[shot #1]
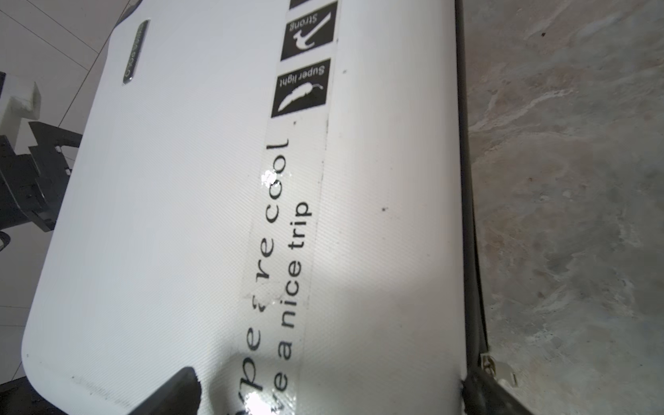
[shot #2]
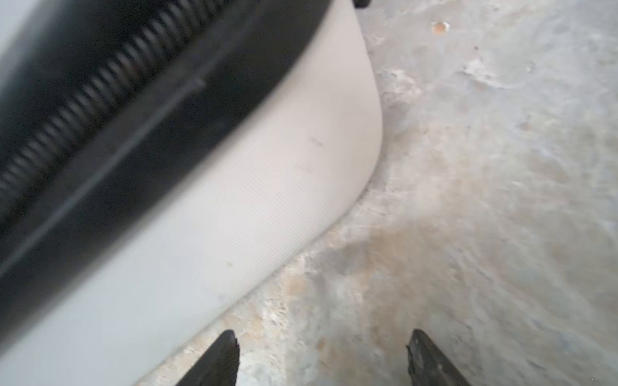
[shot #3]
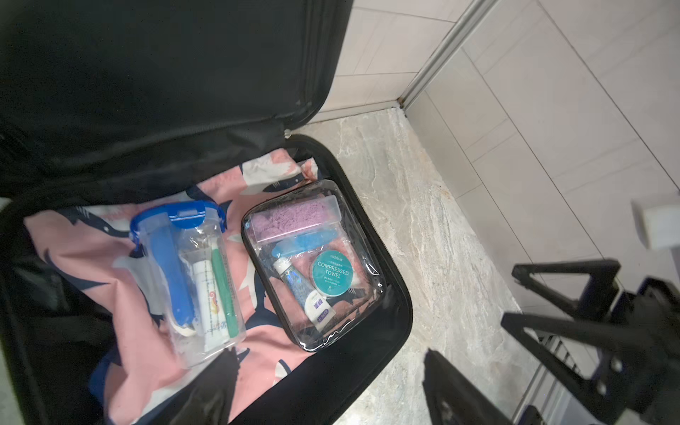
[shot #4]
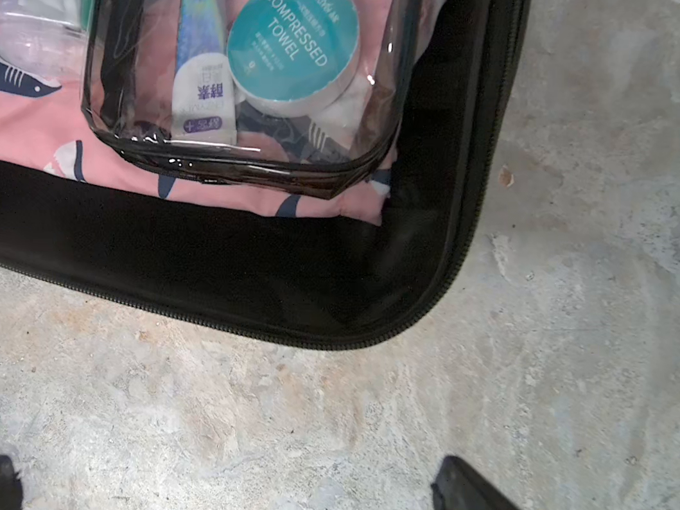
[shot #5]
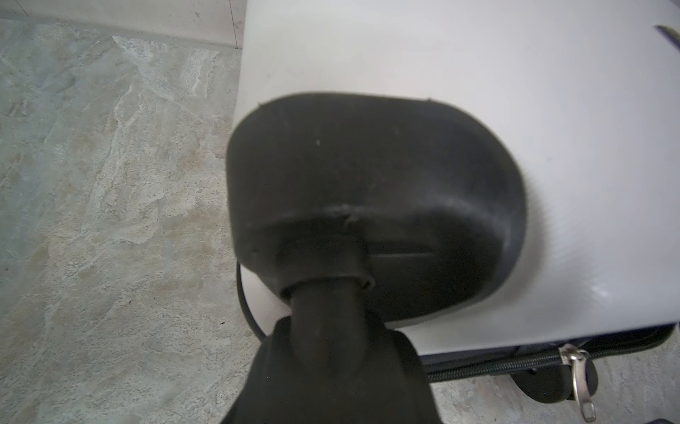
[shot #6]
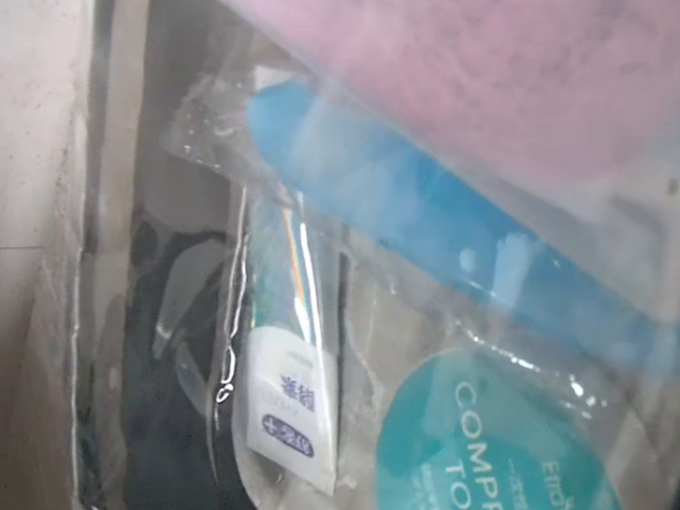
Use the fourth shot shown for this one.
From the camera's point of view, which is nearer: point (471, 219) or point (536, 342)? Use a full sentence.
Of point (471, 219) and point (536, 342), the one in front from the camera's view is point (471, 219).
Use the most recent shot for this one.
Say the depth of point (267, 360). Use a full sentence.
From where the picture was taken, point (267, 360) is about 7.7 inches away.
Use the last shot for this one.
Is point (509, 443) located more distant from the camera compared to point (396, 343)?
nope
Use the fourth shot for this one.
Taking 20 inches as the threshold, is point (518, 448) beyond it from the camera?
nope
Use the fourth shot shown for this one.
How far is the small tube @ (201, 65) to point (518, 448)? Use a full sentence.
Measured point to point, the small tube @ (201, 65) and point (518, 448) are 10.0 inches apart.
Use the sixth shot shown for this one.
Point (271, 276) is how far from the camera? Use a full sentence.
The photo places point (271, 276) at a depth of 7.3 inches.
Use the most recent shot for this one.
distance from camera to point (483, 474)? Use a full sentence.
The camera is separated from point (483, 474) by 4.5 inches.
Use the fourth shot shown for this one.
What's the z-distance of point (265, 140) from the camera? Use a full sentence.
Seen from the camera, point (265, 140) lies at a depth of 8.1 inches.
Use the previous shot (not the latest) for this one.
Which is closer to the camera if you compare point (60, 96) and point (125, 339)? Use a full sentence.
Depth-wise, of point (60, 96) and point (125, 339), the nearer is point (125, 339).
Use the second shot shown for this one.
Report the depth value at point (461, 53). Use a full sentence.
The distance between the lens and point (461, 53) is 5.3 inches.
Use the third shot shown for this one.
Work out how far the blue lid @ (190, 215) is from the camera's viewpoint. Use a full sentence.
The range from the camera to the blue lid @ (190, 215) is 9.9 inches.
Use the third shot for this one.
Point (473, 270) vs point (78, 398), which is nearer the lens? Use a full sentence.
From the camera's viewpoint, the closer of point (473, 270) and point (78, 398) is point (78, 398).
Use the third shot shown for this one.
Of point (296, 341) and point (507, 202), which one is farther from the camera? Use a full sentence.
Comparing point (507, 202) with point (296, 341), the object at greater depth is point (507, 202).
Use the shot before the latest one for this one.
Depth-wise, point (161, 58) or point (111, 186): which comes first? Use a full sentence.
Looking at point (161, 58) and point (111, 186), what sits nearer the lens is point (111, 186).
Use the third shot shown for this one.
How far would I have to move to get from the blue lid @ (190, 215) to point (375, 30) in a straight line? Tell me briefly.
Straight-line distance, the blue lid @ (190, 215) to point (375, 30): 17.9 inches.
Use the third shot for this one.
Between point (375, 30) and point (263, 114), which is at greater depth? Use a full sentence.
Of point (375, 30) and point (263, 114), the one farther from the camera is point (375, 30).
